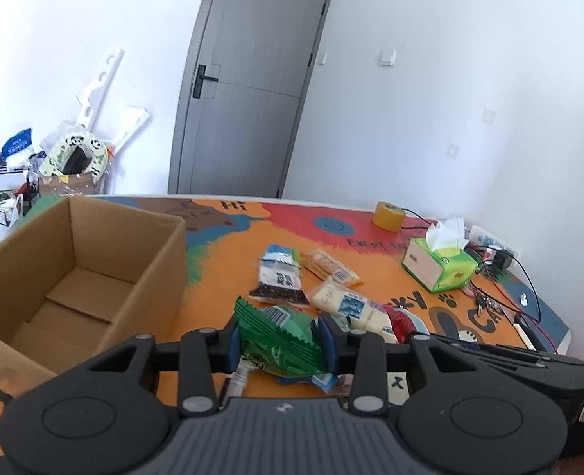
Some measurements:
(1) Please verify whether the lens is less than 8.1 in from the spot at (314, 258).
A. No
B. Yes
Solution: A
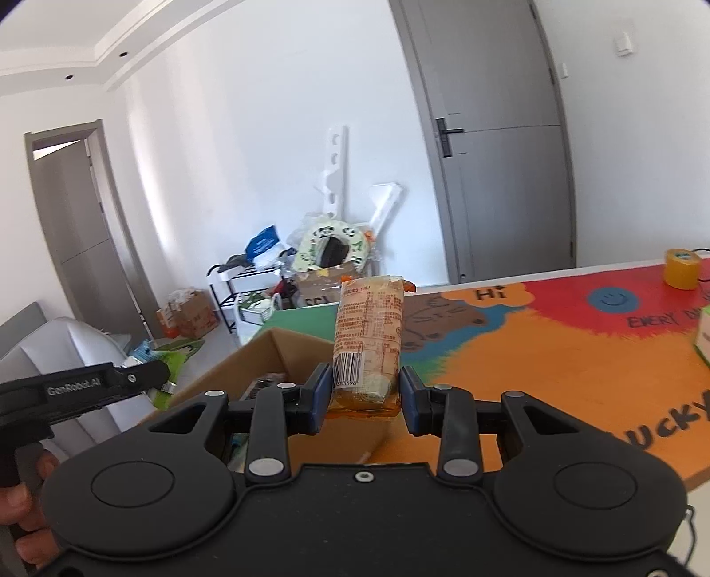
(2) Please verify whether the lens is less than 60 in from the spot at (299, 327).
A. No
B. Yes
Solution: B
